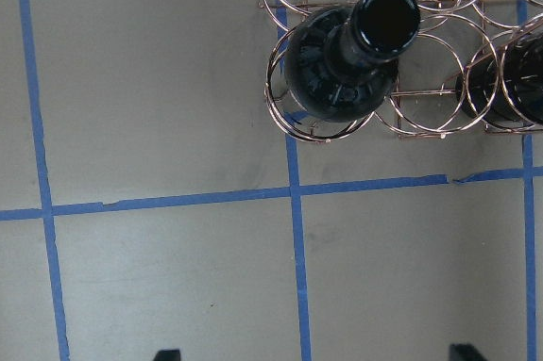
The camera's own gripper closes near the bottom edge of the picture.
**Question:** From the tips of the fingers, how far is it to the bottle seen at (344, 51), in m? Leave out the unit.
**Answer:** 0.138

